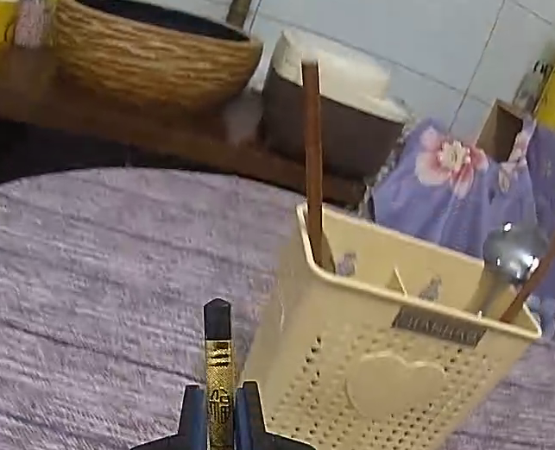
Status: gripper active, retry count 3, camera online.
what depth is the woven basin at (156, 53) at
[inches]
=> About 29.6 inches
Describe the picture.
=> A gripper holds a black-tipped stick with gold decoration near a cream holder of utensils on a purplish table, with a woven-textured basin and a floral cloth behind.
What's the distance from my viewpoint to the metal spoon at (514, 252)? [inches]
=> About 12.1 inches
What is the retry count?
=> The retry count is 3.
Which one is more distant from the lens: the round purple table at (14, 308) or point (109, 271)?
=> Point (109, 271)
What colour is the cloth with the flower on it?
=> The cloth is light purple.
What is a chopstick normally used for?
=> It is used in a pair to pick up and eat food.
